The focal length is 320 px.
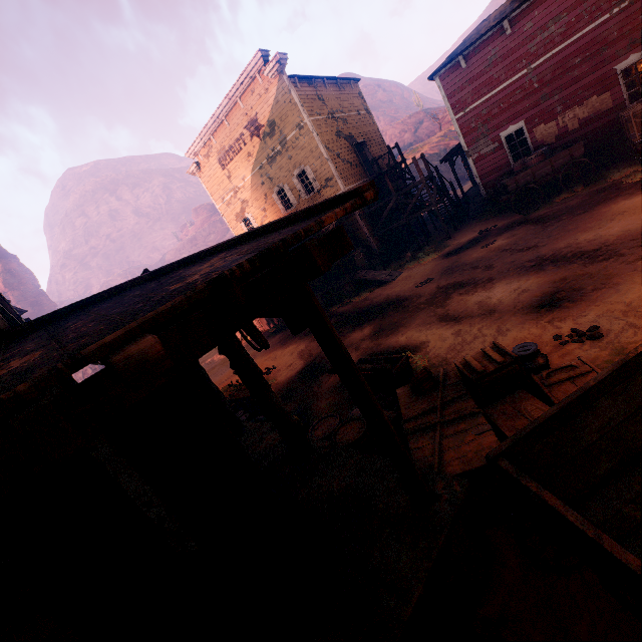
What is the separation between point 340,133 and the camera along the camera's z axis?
18891 mm

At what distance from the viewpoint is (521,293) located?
7.84 metres

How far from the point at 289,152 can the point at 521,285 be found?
49.8 feet

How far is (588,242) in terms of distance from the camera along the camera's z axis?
8344mm

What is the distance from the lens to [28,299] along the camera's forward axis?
70625 mm

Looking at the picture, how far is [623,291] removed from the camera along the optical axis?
5902 millimetres

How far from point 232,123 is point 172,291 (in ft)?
71.9

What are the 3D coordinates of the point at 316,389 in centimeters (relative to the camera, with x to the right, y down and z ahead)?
(-13, 196, 917)

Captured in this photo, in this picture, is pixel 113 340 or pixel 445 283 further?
pixel 445 283

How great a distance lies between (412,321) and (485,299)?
2096mm

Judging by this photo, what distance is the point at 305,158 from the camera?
1812 cm

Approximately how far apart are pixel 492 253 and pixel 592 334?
22.9ft

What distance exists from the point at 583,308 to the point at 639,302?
30.6 inches

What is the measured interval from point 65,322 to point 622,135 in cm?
1869

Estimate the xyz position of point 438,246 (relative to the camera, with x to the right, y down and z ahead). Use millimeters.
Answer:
(6110, -3874, 16641)

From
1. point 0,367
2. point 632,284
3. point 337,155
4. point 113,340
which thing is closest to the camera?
point 113,340

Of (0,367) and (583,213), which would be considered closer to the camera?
(0,367)

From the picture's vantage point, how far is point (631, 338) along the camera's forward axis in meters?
4.84

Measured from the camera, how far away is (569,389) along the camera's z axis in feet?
12.8

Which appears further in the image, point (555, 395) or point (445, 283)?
point (445, 283)

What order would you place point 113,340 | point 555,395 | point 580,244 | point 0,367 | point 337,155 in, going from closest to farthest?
1. point 113,340
2. point 0,367
3. point 555,395
4. point 580,244
5. point 337,155

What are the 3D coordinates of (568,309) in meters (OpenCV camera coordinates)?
(4.86, -0.23, 6.31)

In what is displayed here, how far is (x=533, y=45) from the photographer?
1276cm
